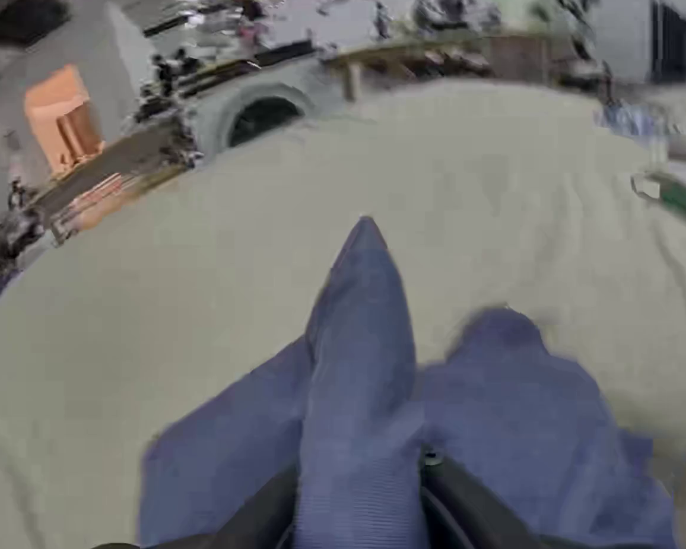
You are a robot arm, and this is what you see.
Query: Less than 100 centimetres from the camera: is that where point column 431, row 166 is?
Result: Yes.
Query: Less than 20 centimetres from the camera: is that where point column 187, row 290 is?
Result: No.
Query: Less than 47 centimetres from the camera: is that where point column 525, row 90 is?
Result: No.
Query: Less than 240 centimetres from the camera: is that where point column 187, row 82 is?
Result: Yes.
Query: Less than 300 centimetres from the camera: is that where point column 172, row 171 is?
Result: Yes.
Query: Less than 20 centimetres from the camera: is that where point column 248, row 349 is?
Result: No.
